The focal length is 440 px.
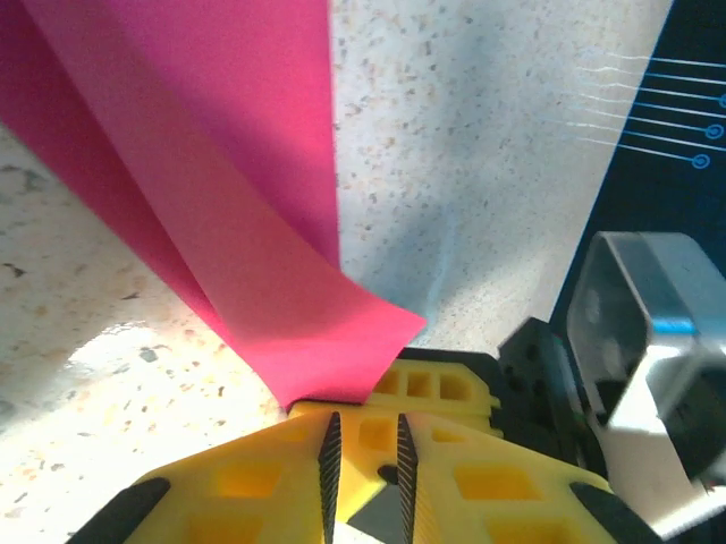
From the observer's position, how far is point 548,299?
540 millimetres

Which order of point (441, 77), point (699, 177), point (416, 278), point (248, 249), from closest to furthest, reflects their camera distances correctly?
point (248, 249), point (441, 77), point (416, 278), point (699, 177)

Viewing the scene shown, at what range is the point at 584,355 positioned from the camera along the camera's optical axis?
130 mm

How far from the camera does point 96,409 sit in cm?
9.4

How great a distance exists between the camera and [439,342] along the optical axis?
10.32 inches

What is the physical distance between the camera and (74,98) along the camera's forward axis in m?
0.070

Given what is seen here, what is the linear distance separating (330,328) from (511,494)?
2.42 inches

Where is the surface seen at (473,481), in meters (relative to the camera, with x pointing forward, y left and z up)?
(0.071, -0.018, -0.034)

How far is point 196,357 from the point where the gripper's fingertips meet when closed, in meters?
0.049

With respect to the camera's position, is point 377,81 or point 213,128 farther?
point 377,81

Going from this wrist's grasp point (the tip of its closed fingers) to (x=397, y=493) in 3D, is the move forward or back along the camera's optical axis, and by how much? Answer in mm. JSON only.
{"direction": "forward", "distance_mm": 30}

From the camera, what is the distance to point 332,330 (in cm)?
11.8

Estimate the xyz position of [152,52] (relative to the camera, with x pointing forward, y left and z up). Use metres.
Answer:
(0.077, 0.037, 0.039)

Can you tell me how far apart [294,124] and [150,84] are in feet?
0.121

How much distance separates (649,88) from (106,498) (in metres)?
0.678

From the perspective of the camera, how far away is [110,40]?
72 millimetres

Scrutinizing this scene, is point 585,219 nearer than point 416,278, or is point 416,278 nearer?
point 416,278

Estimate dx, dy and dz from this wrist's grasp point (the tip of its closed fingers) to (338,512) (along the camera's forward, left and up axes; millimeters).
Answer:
(44, 9, -41)

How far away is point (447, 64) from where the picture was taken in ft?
0.515

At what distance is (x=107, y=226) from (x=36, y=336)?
0.023m

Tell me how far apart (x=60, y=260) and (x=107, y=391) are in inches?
1.29

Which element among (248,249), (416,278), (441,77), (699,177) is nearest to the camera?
(248,249)

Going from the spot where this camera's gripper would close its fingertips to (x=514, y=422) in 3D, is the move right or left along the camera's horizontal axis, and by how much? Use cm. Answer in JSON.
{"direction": "right", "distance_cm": 4.7}

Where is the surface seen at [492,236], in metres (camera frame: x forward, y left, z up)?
(0.272, -0.080, 0.022)

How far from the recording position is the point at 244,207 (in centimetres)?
10.1

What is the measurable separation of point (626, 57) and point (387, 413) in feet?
1.395

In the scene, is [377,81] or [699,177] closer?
[377,81]
